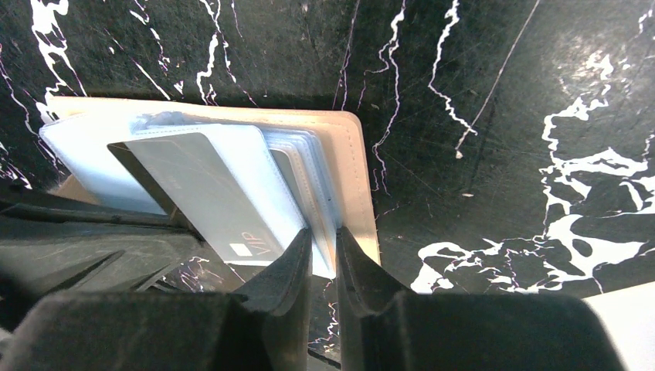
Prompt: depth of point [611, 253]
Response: 112 millimeters

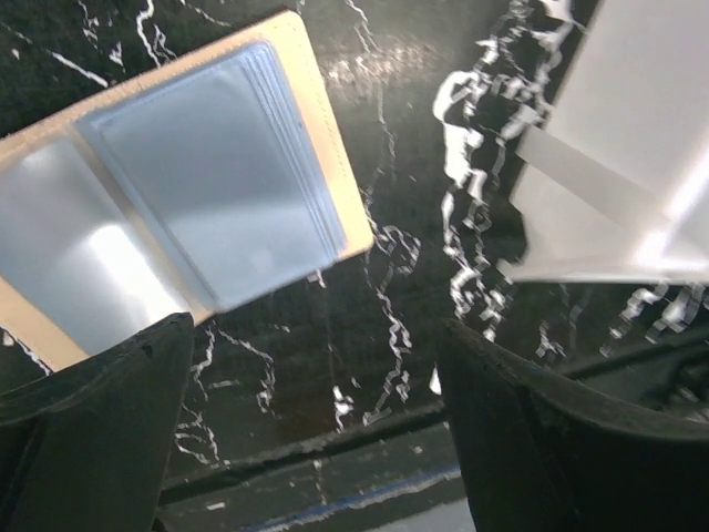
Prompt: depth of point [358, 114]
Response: 189 millimeters

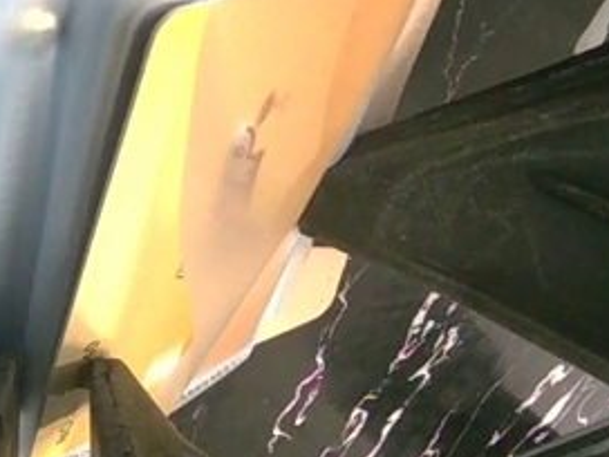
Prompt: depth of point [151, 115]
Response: 121 millimeters

